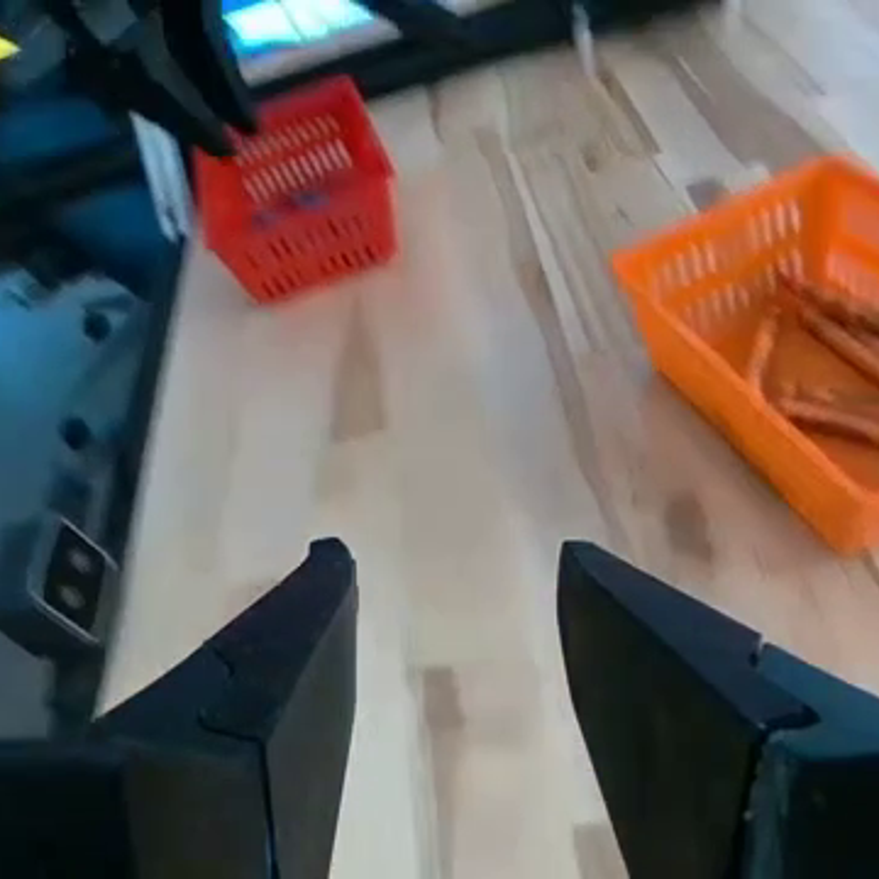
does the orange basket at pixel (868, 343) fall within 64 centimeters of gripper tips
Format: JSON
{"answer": true}
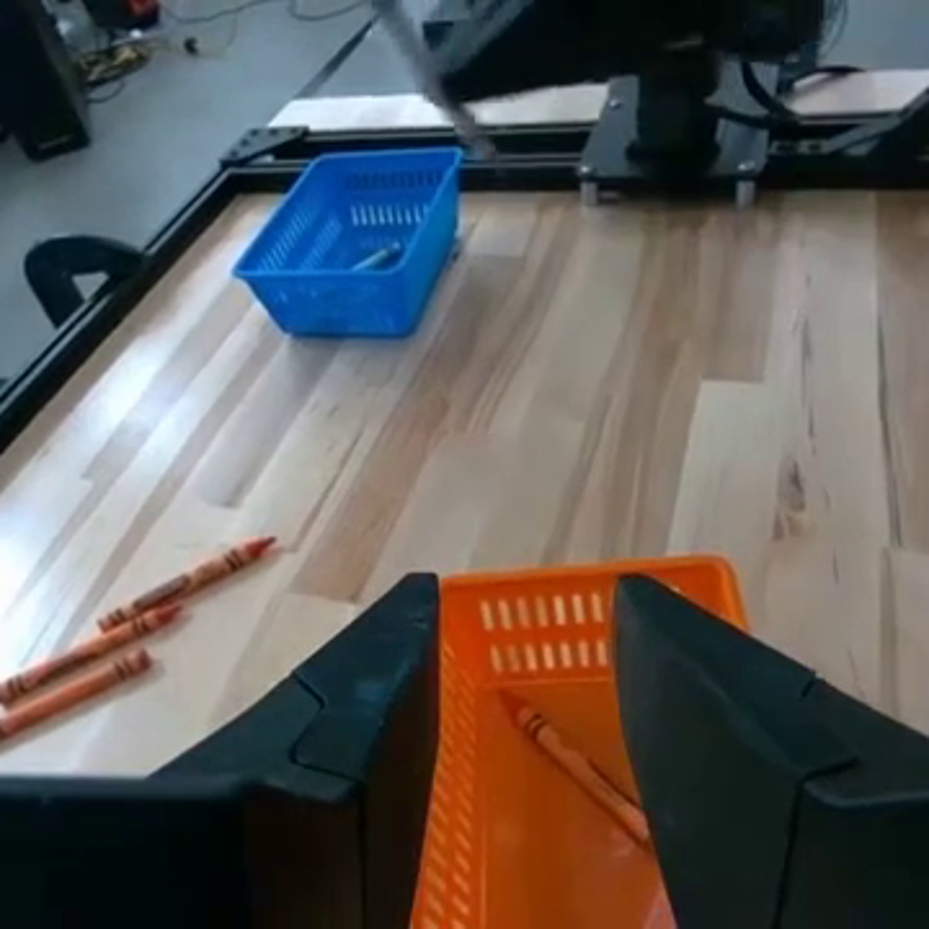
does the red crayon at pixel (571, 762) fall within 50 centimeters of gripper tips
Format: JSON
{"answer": true}
